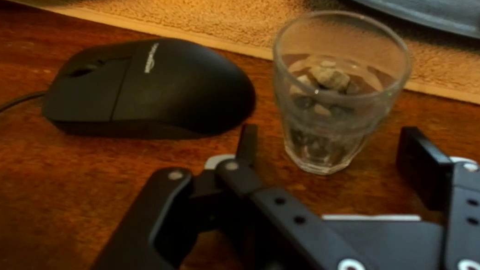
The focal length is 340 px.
Which image half, left or right, should the arm drop a lid in so it is on the other side from the black mouse?
Right.
Which vertical edge of the picture, right or left, is nearest to the black mouse?
Left.
